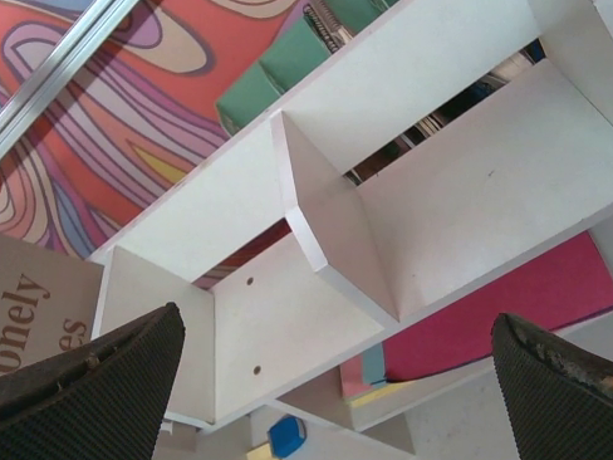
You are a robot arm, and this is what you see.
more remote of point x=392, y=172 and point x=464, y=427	point x=464, y=427
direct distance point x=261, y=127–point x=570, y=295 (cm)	27.7
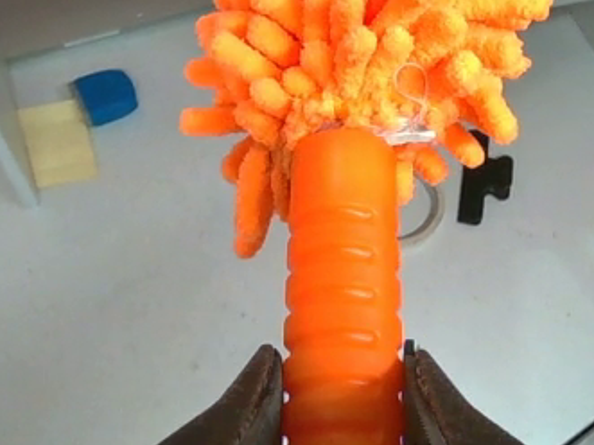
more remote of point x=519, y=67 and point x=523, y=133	point x=523, y=133
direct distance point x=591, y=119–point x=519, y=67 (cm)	56.8
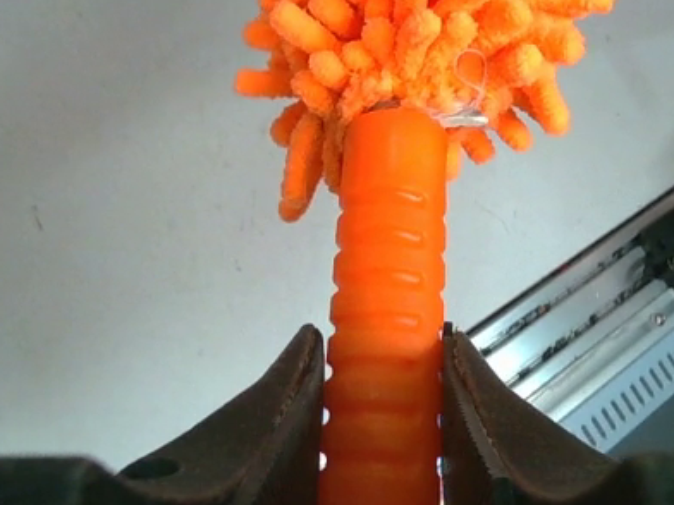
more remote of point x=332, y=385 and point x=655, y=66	point x=655, y=66
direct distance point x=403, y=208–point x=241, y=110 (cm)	38.0
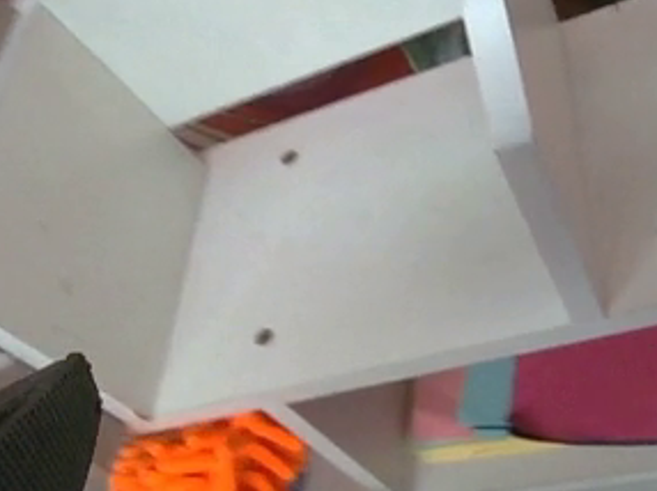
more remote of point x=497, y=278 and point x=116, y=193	point x=116, y=193
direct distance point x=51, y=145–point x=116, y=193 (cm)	3.5
